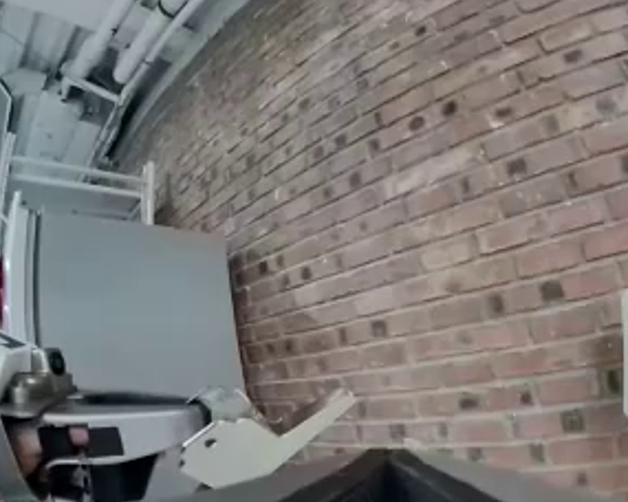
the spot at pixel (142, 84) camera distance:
1.917 meters
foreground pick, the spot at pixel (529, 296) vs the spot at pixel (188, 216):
the spot at pixel (529, 296)
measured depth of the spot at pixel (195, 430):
0.209 meters
